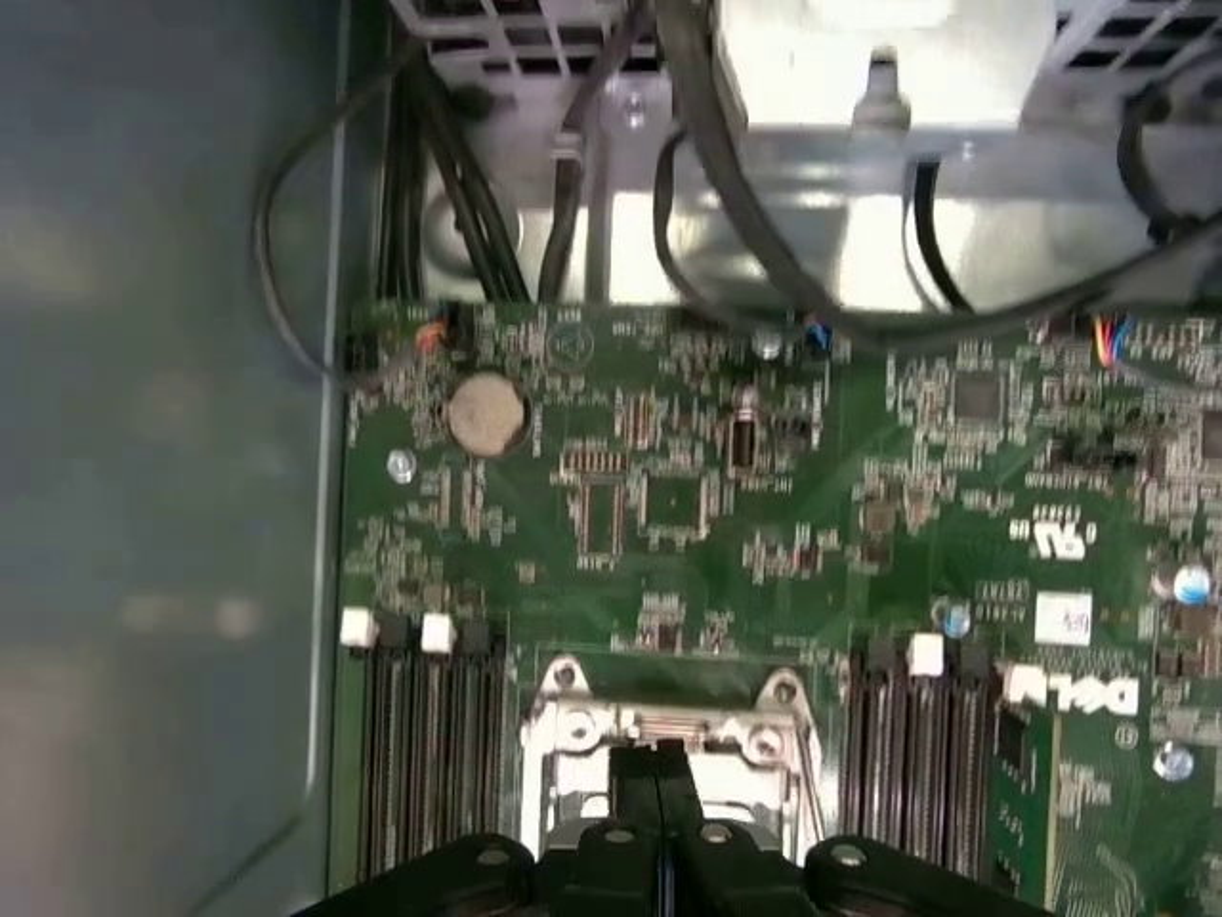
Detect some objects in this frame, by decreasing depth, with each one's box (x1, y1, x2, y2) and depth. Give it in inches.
black cable: [538, 0, 651, 302]; 8.3 in
black cable: [411, 57, 531, 302]; 8.2 in
silver screw: [624, 92, 647, 130]; 8.1 in
black cable: [651, 128, 804, 338]; 8.1 in
silver screw: [386, 449, 418, 485]; 7.9 in
black cable: [913, 160, 976, 313]; 7.6 in
silver screw: [752, 331, 785, 361]; 7.5 in
black memory slot: [840, 651, 867, 835]; 7.3 in
black memory slot: [903, 678, 951, 862]; 7.2 in
black cable: [1117, 46, 1222, 245]; 7.1 in
black memory slot: [863, 640, 907, 846]; 7.1 in
silver screw: [1153, 741, 1195, 783]; 7.1 in
green motherboard: [330, 304, 1222, 917]; 7.1 in
black memory slot: [943, 646, 993, 879]; 6.8 in
black cable: [655, 0, 1222, 352]; 4.9 in

